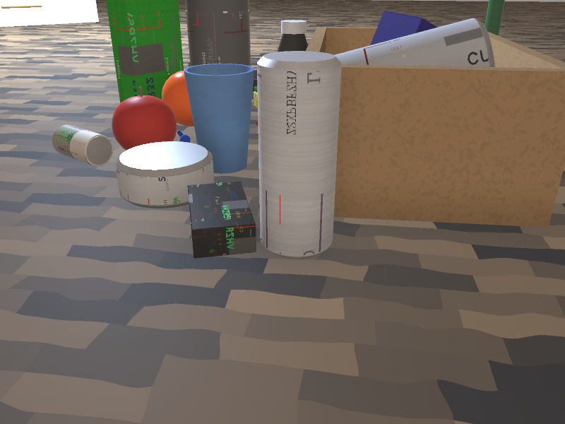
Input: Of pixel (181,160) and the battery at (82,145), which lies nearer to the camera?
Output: Pixel (181,160).
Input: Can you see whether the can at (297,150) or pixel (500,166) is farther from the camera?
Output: Pixel (500,166).
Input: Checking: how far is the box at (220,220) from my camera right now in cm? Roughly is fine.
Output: Approximately 35 cm.
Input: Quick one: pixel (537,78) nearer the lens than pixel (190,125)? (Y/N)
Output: Y.
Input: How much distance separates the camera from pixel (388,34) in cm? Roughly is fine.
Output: Approximately 53 cm.
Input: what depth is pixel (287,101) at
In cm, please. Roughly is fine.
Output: Approximately 30 cm.
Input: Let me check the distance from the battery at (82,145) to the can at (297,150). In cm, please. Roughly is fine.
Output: Approximately 28 cm.
